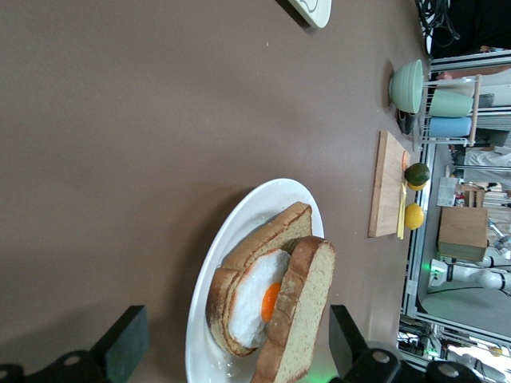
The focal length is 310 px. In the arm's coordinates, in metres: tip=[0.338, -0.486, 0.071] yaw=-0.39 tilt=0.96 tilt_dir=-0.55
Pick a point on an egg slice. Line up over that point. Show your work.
Egg slice: at (251, 297)
Going straight down, the gripper lands at: (147, 274)
Offset right in the picture ≈ 0.076 m
Offset up in the picture ≈ -0.045 m
Picture right, in the arm's axes = (cos(yaw), sin(yaw)) = (cos(-0.39), sin(-0.39)) = (0.925, -0.380)
Picture up, in the arm's axes = (-sin(yaw), cos(yaw)) = (0.380, 0.925)
Move = offset right × picture right + offset up × picture up = 0.076 × (0.925, -0.380) + (-0.045) × (0.380, 0.925) = (0.053, -0.071) m
New position = tip + move = (0.338, -0.486) + (0.053, -0.071) = (0.391, -0.557) m
Distance to move = √(0.053² + (-0.071)²) = 0.089 m
Lined up before the move (within 0.02 m)? 0.089 ≥ 0.02, so no
